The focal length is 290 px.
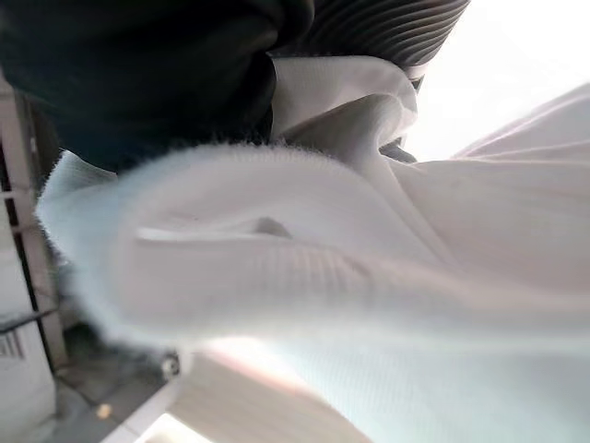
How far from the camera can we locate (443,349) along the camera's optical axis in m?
0.066

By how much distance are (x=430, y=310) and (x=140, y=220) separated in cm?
5.9

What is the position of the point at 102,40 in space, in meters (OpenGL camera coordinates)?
(-0.022, 0.024, -0.036)

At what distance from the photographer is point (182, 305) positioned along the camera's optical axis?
5.1cm

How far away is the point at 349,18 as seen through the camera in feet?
0.290

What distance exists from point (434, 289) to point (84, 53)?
2.83 inches

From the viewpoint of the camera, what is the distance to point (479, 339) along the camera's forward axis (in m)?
0.065

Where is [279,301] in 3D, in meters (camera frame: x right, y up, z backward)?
(0.000, -0.013, -0.054)

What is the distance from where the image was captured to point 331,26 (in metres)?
0.079

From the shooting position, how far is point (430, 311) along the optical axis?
2.41 inches

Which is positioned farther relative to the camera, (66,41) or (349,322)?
(349,322)

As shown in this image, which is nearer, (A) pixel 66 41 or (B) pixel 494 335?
(A) pixel 66 41

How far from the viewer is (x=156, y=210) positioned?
51 mm

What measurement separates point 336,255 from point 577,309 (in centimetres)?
5.8

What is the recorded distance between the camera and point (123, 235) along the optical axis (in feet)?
0.163

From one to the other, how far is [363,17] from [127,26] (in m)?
0.078

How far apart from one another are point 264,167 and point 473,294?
0.054 metres

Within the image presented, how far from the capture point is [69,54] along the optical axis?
1.46 inches

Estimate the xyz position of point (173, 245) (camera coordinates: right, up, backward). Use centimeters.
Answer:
(-1.9, -0.2, -5.2)

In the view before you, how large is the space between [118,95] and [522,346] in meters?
0.094

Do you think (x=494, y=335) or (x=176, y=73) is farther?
(x=494, y=335)
